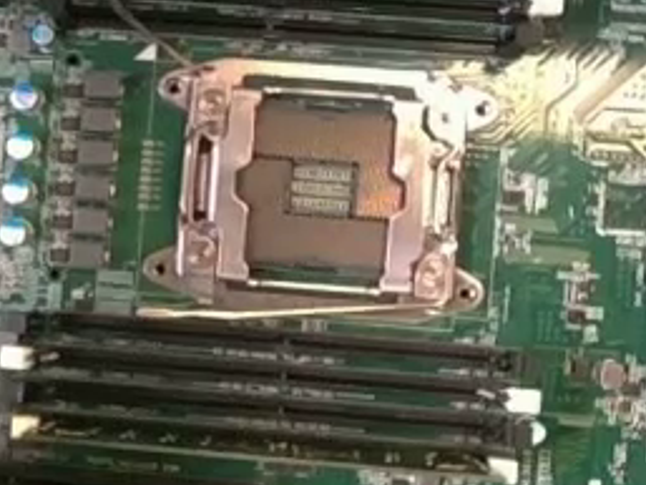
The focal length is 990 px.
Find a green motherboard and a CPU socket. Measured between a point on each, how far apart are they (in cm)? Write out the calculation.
Green motherboard: pixel (458, 453), depth ≈ 29.2 cm
CPU socket: pixel (320, 167), depth ≈ 30.0 cm
Gap across the image ≈ 9.4 cm
Depth gap = 30.0 - 29.2 = 0.8 cm
Distance = sqrt(gap across the image^2 + depth gap^2) = sqrt(9.4^2 + 0.8^2) = 9.4 cm
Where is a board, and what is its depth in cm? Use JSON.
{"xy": [609, 172], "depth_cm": 29.6}
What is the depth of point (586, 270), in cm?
29.6
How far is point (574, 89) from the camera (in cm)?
29.7
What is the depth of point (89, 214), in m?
0.301
